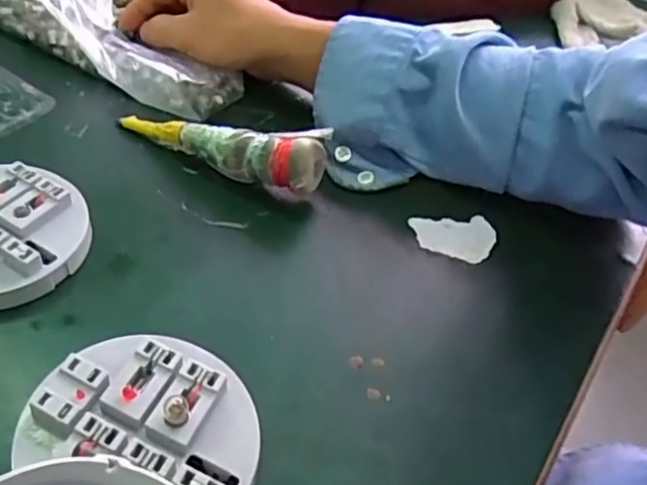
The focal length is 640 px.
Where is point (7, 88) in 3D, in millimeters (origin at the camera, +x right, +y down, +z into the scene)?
(-232, -113, 437)

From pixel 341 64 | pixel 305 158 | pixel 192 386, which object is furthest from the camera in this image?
pixel 341 64

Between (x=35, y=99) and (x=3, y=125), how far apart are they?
0.033 metres

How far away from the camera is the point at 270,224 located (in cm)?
39.8

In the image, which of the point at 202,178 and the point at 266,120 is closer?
the point at 202,178

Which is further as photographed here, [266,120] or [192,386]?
[266,120]

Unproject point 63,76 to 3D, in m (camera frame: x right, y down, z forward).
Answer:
(-0.203, -0.130, 0.469)

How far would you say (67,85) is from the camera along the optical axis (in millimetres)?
459

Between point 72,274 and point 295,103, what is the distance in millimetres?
230

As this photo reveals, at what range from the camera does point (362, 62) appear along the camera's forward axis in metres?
0.425

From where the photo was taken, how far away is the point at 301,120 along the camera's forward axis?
18.92 inches

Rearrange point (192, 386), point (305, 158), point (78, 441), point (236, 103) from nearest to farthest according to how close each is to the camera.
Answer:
point (78, 441) < point (192, 386) < point (305, 158) < point (236, 103)

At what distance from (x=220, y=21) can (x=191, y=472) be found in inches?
12.38

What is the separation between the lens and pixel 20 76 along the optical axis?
452mm

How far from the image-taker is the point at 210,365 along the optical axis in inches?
11.57

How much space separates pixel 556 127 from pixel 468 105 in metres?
0.056

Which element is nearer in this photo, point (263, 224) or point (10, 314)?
point (10, 314)

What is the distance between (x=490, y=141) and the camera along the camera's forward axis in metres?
0.425

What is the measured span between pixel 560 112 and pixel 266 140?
0.177 m

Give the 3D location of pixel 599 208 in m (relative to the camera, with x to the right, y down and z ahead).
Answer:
(0.167, -0.022, 0.416)

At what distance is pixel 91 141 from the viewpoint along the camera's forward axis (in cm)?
42.4

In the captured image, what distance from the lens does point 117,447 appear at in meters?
0.260

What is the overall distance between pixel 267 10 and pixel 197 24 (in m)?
0.053
